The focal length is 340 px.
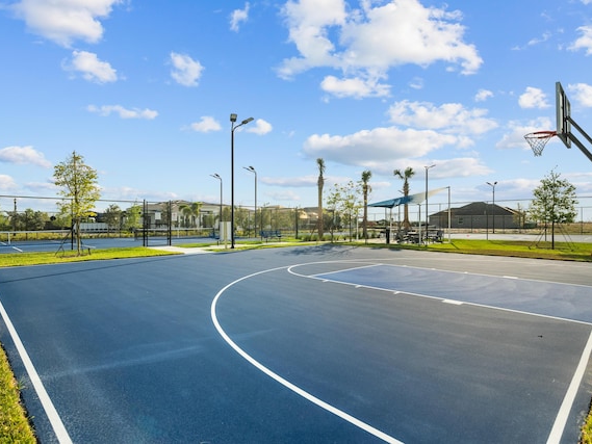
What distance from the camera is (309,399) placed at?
388 cm

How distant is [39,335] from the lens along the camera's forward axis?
6220 mm

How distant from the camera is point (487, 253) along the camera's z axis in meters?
19.4

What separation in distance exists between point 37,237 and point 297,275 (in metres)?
28.8

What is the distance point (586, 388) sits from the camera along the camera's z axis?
4094 mm

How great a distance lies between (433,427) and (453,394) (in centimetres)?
81

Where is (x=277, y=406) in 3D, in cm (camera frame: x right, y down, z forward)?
(-20, 202, 378)

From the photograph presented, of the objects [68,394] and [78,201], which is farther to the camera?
[78,201]

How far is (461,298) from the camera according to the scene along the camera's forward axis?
871 centimetres

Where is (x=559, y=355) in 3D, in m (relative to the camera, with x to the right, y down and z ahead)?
(4.00, 2.03, 5.11)

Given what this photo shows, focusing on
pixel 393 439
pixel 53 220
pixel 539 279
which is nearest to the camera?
pixel 393 439

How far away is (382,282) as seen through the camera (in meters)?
11.1

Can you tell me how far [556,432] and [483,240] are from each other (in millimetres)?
28865

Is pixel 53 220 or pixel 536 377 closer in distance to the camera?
pixel 536 377

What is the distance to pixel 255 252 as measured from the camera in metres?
21.2

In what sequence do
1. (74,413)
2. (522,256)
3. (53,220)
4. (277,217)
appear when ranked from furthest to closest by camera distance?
(277,217) > (53,220) > (522,256) > (74,413)

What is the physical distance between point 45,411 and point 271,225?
4190 centimetres

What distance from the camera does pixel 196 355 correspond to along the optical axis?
17.2 ft

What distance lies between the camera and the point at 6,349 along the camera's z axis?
555 cm

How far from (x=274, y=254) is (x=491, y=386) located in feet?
53.3

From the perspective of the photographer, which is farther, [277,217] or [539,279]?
[277,217]

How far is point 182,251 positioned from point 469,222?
58.1 m

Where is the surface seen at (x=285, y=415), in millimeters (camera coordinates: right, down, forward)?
(-106, 2025, 3593)
